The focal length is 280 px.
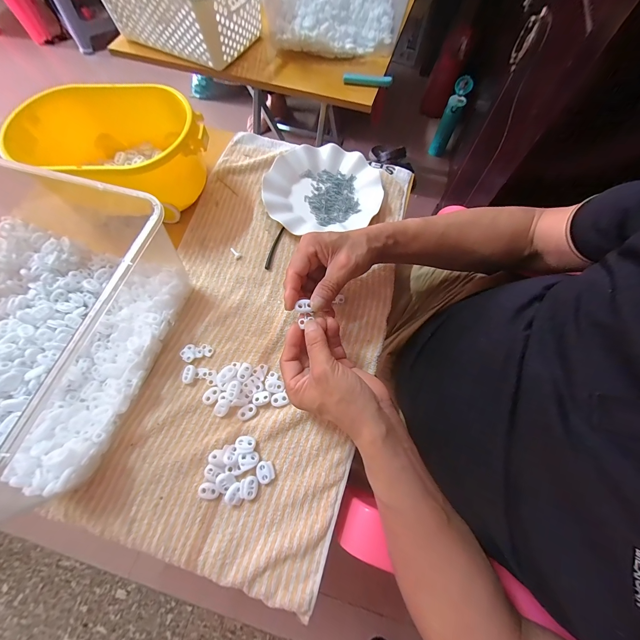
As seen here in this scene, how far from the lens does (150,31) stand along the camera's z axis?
0.60 metres

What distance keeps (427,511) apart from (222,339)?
28.9 centimetres

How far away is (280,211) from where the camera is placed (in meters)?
0.42

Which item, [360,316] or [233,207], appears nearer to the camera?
[360,316]

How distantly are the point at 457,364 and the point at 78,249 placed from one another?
0.51 m

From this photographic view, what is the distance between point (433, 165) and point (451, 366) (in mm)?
1179

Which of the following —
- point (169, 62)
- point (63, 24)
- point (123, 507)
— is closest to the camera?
point (123, 507)

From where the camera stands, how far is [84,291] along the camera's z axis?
1.216ft

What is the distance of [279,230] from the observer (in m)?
0.43

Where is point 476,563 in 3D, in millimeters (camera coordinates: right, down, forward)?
(135, 209, 238)

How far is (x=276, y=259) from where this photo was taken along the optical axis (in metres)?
0.41

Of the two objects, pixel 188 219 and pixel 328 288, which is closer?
pixel 328 288

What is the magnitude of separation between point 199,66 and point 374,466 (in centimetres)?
80.3

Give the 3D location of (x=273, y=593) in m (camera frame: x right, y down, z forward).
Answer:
(-0.045, 0.267, 0.272)

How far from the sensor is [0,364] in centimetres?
31.4

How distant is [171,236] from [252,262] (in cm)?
13.5

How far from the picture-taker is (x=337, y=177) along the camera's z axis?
18.08 inches

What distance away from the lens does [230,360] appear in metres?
0.35

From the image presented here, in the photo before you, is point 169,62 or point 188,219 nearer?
point 188,219

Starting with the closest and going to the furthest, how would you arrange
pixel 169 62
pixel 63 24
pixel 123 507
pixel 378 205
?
pixel 123 507 < pixel 378 205 < pixel 169 62 < pixel 63 24

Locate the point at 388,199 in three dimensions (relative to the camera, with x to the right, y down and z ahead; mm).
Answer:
(113, -198, 456)

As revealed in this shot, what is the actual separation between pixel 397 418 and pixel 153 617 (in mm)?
841

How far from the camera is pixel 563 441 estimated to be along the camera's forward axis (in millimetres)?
211
